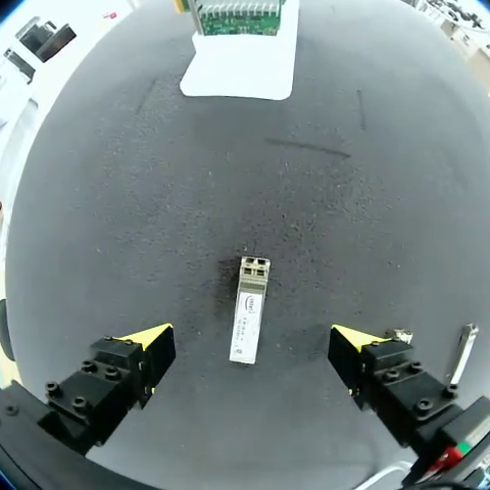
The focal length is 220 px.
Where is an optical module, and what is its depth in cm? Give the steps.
Location: (250, 311)
Opposite edges: (235, 308), (262, 312)
Size in pixels = √((262 − 235)² + (312 − 308)²) = 27 px
True size ≈ 1.4 cm
Depth = focal length × true size / size in pixels = 220 × 1.4 / 27 = 11.4 cm
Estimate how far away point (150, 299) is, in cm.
11.4
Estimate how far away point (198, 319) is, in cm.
11.3
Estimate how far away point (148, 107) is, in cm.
12.3
